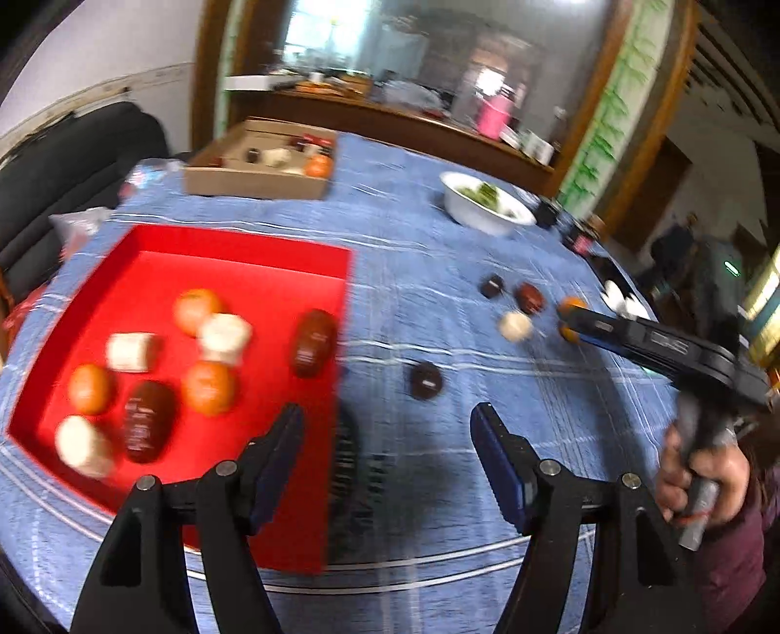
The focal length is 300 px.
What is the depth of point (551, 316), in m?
0.33
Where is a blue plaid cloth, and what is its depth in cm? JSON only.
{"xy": [432, 558], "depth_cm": 13.3}
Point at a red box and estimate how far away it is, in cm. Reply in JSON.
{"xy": [269, 280], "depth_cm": 24.6}
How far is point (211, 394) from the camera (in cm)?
14.5
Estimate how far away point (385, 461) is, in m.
0.17
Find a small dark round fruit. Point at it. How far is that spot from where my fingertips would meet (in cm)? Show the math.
Where the fingertips would meet: pixel (388, 406), depth ≈ 13.1 cm
Small dark round fruit: pixel (426, 382), depth ≈ 19.9 cm
Ahead = object depth - fingertip depth = 19.9 - 13.1 = 6.8 cm
Right of the fingertips ≈ 2.6 cm
Down from the fingertips ≈ 0.1 cm
Straight-line distance = sqrt(ahead^2 + right^2 + down^2) = sqrt(6.8^2 + 2.6^2 + 0.1^2) = 7.3 cm
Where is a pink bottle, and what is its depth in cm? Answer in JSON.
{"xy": [497, 110], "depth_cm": 66.0}
